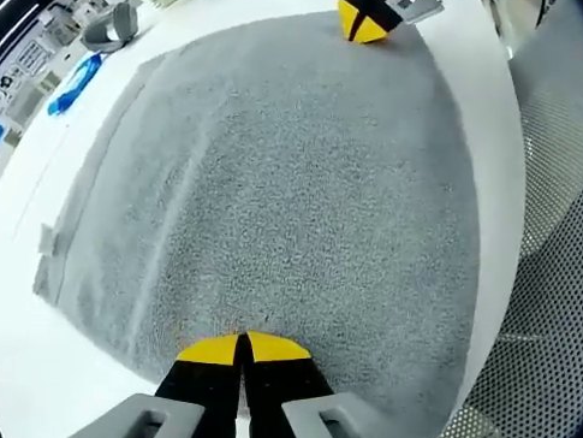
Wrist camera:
I want to know how far the grey towel seen at (275, 178) is from the camera. (Unit: centimetres) Answer: ~14.7 centimeters
Work out how far the grey towel seen at (275, 178) is from the surface at (400, 200). (Unit: centimetres) Answer: ~7.2 centimeters
What's the length of the vector from the surface at (207, 166) to the surface at (429, 400)? (Unit: centimetres) Answer: ~19.3 centimeters
Tell which is farther away: the surface at (400, 200) or the surface at (100, 268). Answer: The surface at (100, 268)
